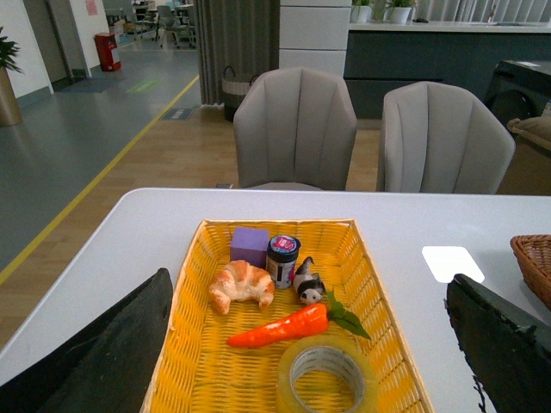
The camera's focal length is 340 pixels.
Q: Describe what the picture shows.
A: A yellow basket on a white table holds a toy carrot, a croissant, a roll of tape, a purple block, a small jar and a little figure, with grey chairs behind the table.
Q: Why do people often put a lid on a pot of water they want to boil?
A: A lid keeps the heat in, so the water boils faster.
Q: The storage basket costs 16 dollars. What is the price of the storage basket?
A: 16 dollars
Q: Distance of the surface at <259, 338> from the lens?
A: 44.5 cm.
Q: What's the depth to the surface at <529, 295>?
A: 55.4 cm.
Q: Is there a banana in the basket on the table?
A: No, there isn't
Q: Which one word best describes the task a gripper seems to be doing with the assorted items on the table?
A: Sorting
